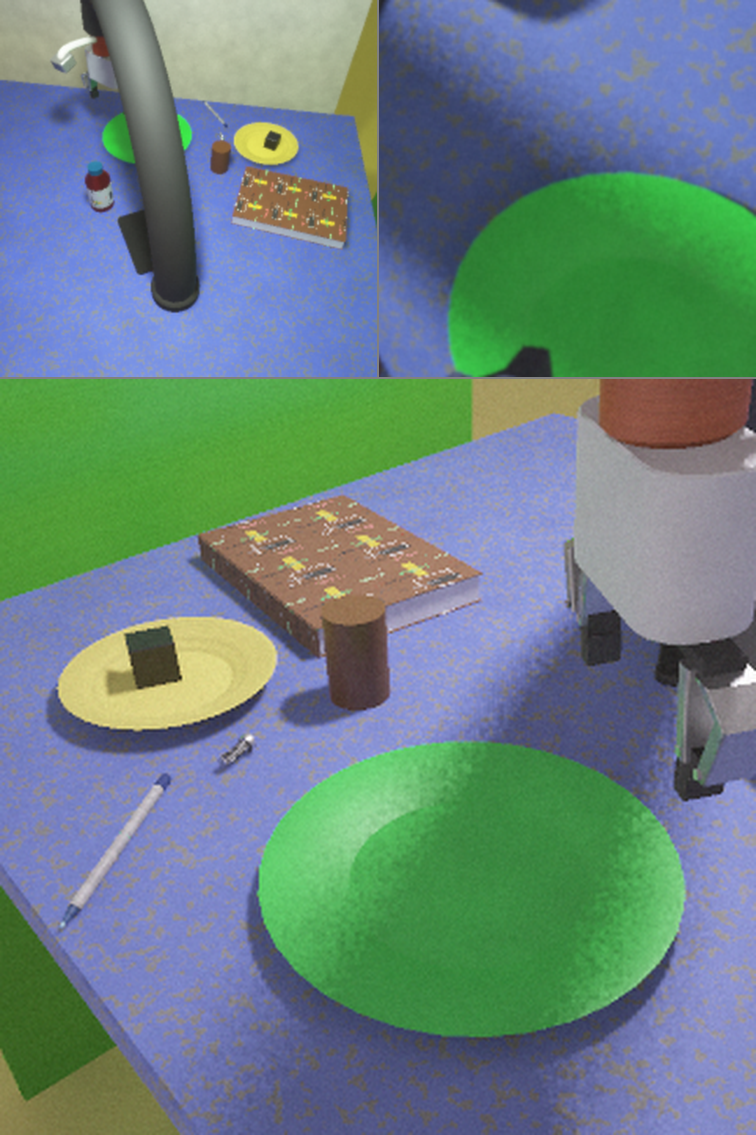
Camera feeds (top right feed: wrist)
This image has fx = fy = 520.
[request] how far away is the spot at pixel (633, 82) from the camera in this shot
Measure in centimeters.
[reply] That's 25.9 cm.
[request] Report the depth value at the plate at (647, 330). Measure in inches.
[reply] I'd estimate 11.2 in.
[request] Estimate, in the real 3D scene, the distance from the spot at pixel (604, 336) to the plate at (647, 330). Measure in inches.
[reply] I get 1.0 in.
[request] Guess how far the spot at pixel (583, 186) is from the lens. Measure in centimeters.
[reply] Close to 26.3 cm.
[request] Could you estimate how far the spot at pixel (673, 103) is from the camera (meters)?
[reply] 0.256 m or so.
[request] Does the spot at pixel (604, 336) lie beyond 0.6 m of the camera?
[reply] No
